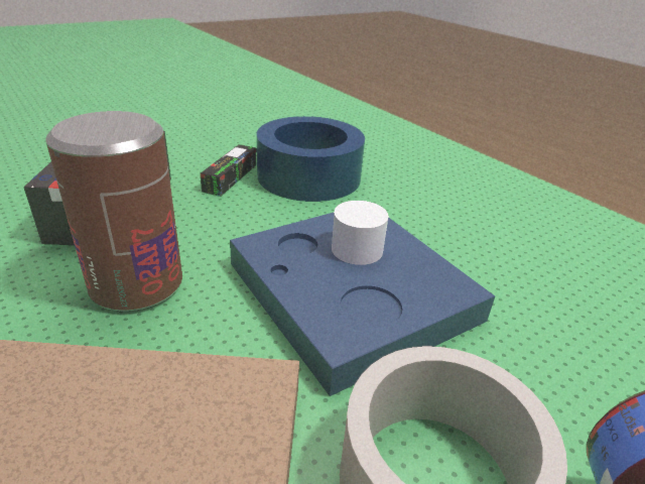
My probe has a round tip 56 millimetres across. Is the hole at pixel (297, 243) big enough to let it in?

nope

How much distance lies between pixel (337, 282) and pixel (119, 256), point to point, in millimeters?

143

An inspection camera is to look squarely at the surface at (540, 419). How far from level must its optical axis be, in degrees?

89

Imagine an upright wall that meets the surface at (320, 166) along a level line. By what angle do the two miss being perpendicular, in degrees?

90

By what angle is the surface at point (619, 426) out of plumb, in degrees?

22

